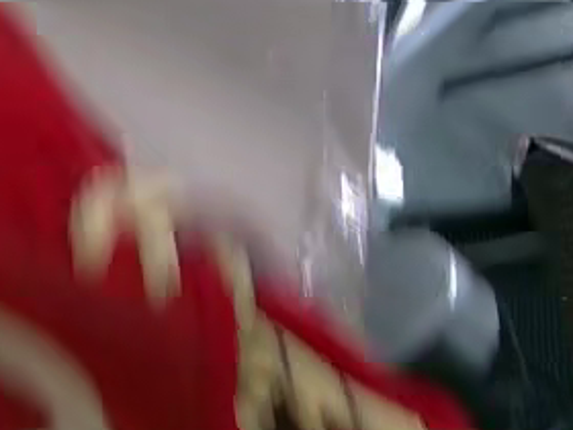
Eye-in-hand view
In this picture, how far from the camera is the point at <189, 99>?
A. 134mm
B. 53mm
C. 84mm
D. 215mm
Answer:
D.
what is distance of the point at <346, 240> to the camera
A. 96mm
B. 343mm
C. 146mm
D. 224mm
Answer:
D.
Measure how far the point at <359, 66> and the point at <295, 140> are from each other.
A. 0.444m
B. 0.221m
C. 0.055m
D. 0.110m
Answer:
C.
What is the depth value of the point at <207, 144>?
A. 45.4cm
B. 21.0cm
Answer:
B.
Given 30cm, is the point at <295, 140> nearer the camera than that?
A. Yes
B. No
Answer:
A.
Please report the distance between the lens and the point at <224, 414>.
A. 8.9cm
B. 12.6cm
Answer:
B.
